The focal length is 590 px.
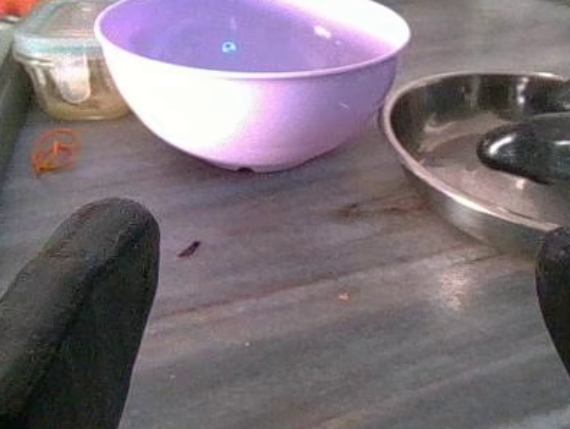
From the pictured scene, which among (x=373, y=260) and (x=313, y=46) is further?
(x=313, y=46)

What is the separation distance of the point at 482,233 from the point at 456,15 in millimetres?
357

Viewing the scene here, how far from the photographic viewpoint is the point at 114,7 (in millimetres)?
268

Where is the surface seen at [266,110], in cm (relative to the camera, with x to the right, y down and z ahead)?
(-0.7, -3.8, 21.4)

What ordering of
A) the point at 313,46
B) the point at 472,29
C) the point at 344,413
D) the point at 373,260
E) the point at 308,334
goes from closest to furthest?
the point at 344,413 < the point at 308,334 < the point at 373,260 < the point at 313,46 < the point at 472,29

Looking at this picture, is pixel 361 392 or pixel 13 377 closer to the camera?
pixel 13 377

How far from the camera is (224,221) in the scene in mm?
236

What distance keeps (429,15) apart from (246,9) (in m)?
0.247

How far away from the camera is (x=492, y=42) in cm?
44.3

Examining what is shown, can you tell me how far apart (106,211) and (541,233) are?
151 millimetres

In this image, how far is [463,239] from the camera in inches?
8.96

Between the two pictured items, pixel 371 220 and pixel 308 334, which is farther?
pixel 371 220

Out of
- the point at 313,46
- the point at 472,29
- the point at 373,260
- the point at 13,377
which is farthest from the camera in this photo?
the point at 472,29

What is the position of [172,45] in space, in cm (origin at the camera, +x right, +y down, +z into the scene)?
(-5.7, -8.6, 29.7)

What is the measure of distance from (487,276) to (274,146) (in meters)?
0.095

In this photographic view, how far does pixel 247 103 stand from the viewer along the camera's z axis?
21.1 cm

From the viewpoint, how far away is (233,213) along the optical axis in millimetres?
241

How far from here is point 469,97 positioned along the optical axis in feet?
0.963

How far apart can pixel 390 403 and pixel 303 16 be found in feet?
0.705

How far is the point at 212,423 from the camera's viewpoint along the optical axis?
16.0 cm

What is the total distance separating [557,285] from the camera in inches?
3.59

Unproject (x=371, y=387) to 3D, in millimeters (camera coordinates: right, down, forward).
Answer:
(25, 50, 170)

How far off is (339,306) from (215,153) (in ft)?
0.276
